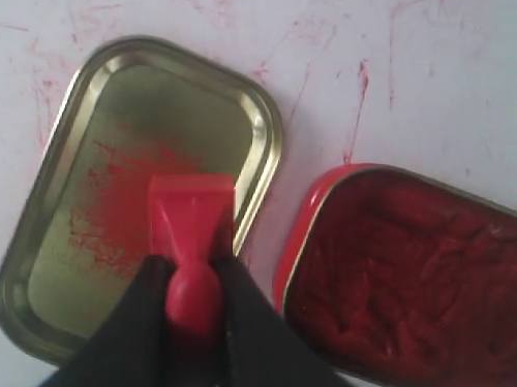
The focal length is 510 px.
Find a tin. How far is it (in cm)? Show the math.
Location: (399, 277)
Edges: (386, 385), (453, 188)
Apparent size = √((453 − 386)² + (385 − 188)²) = 208 px
Actual size ≈ 8.6 cm
Distance = focal length × actual size / apparent size = 510 × 8.6 / 208 = 21.1 cm
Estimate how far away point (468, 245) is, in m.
0.210
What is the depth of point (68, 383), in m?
0.075
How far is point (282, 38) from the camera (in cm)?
20.1
